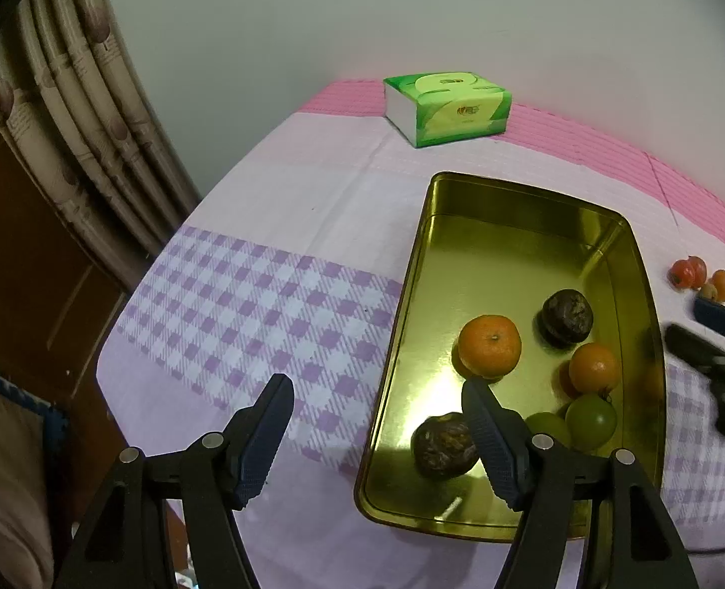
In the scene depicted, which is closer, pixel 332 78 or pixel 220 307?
pixel 220 307

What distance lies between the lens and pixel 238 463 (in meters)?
0.067

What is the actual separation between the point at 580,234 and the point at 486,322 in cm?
14.2

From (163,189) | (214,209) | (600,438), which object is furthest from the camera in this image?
(163,189)

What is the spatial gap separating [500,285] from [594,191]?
203 mm

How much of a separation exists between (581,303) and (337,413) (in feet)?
0.581

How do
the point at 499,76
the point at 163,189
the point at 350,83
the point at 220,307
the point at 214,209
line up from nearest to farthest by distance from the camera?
the point at 220,307
the point at 214,209
the point at 499,76
the point at 350,83
the point at 163,189

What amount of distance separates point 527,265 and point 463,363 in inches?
3.94

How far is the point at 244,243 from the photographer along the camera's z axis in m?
0.266

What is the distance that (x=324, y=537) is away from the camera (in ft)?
0.458

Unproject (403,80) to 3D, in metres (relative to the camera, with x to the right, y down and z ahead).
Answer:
(0.046, -0.252, 0.299)

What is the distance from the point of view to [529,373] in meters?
0.177

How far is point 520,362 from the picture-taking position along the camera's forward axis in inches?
7.16

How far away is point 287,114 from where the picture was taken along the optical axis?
1.890 ft

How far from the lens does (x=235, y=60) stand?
47.6cm

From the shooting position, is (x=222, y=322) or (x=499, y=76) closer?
(x=222, y=322)

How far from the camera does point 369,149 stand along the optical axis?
323mm

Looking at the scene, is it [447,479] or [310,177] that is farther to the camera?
[310,177]

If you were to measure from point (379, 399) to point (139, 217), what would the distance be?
100.9 cm

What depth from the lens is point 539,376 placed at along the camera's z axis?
175mm

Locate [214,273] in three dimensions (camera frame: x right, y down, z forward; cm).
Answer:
(-13.2, -1.8, 25.3)

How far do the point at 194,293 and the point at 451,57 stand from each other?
0.481 m

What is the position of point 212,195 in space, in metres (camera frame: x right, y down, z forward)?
(-0.175, -0.114, 0.315)
